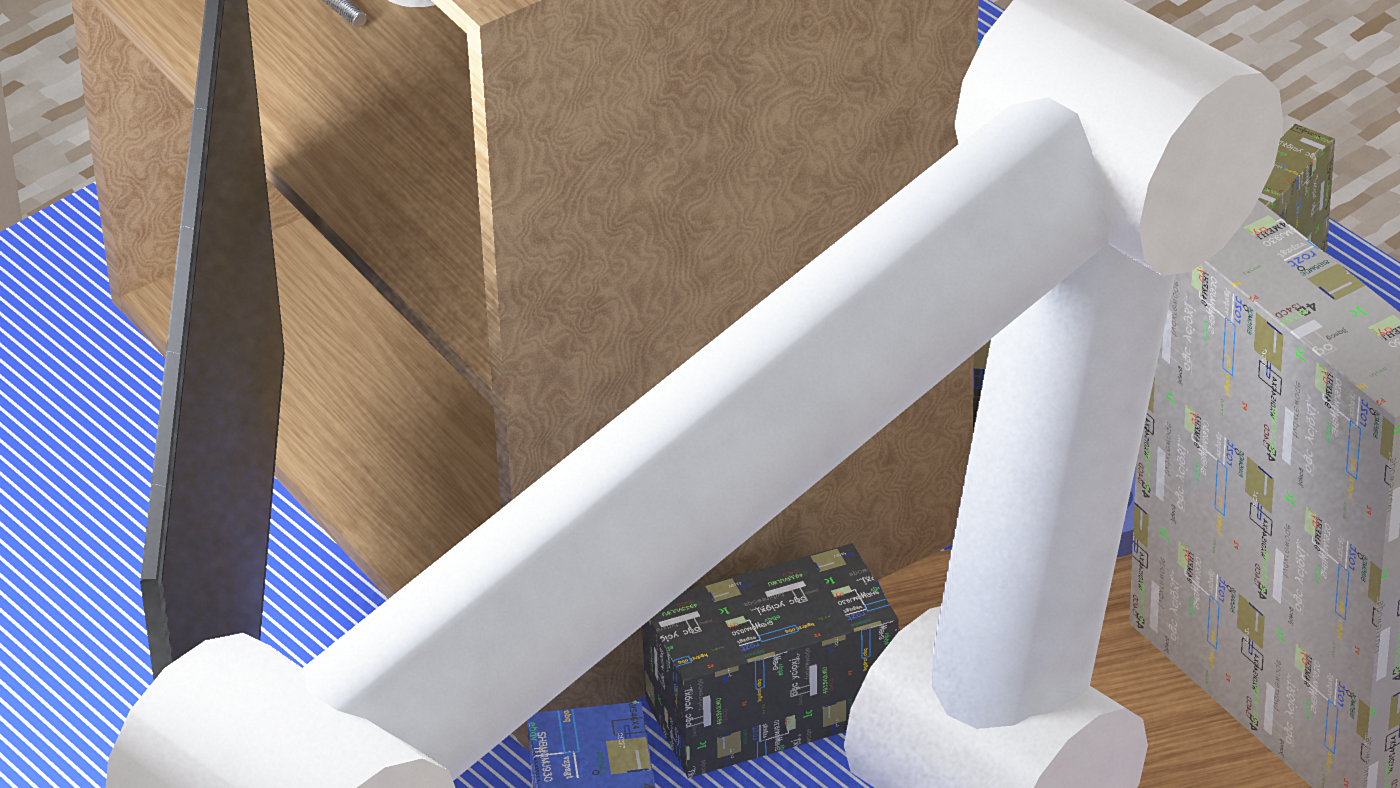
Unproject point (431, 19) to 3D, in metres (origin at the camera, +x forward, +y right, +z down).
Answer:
(2.879, -0.153, -0.213)

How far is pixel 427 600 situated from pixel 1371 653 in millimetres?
628

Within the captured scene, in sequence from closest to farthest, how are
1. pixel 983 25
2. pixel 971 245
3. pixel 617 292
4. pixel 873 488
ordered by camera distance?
pixel 971 245 → pixel 617 292 → pixel 873 488 → pixel 983 25

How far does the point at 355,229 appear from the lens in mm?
2740

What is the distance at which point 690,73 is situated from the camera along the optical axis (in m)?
2.572

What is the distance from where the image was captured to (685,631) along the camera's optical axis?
2.759m

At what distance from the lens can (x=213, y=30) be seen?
8.320 feet

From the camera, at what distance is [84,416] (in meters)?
3.021

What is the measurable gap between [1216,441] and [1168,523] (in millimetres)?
94

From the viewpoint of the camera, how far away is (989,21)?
129.49 inches

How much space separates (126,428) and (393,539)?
0.661ft

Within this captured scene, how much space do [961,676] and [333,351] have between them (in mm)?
616

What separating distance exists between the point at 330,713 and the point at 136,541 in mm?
755

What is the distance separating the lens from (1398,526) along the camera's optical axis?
2.597 metres

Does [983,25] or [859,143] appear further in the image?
[983,25]

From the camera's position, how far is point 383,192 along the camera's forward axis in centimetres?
276.3

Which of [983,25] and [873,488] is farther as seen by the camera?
[983,25]

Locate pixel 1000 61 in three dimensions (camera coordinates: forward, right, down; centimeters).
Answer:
(240.6, 14.3, -15.8)

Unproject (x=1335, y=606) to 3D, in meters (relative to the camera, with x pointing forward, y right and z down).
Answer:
(2.664, 0.335, 0.112)

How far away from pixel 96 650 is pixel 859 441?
27.10 inches

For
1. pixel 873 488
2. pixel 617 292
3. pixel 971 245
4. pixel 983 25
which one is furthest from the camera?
pixel 983 25

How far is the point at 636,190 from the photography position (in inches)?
102.26

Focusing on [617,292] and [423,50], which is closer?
[617,292]
